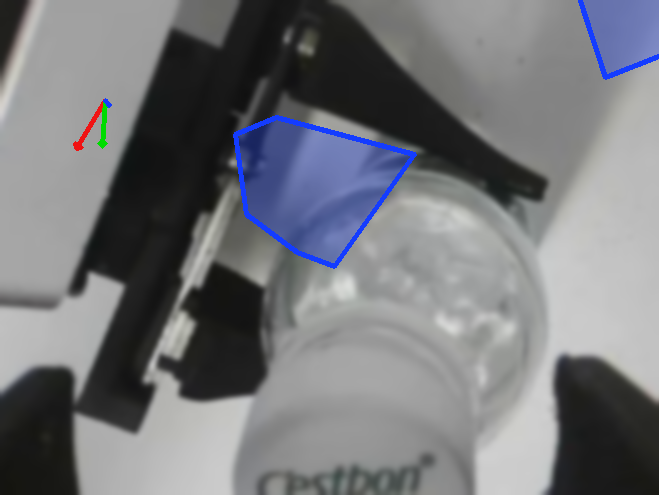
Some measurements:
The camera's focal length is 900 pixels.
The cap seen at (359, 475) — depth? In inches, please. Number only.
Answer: 4.5
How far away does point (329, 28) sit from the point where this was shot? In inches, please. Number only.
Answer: 8.5
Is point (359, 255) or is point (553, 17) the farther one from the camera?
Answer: point (553, 17)
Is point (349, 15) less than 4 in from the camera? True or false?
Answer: False.
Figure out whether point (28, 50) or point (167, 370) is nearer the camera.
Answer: point (28, 50)
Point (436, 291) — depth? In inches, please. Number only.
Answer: 6.8
